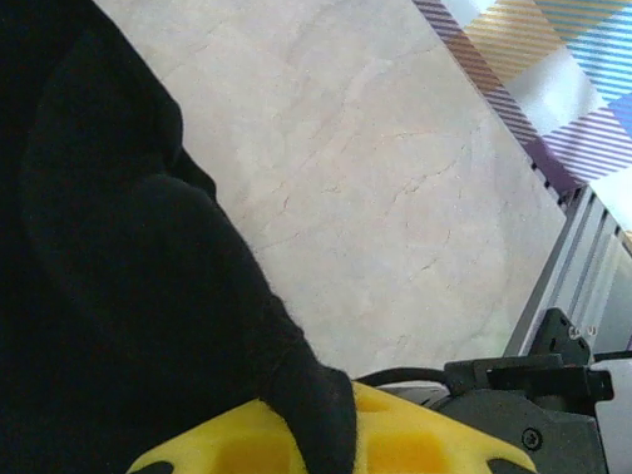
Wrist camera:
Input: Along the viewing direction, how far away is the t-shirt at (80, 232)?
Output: 10.7 inches.
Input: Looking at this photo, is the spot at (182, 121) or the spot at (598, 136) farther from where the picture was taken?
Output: The spot at (598, 136).
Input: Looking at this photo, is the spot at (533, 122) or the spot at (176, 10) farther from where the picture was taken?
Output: The spot at (533, 122).
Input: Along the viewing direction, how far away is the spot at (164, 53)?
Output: 14.1 inches.
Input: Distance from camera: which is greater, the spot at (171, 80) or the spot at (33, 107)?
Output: The spot at (171, 80).
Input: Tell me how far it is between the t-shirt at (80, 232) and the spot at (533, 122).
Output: 22.4 inches.
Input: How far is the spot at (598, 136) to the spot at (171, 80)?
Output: 20.3 inches.
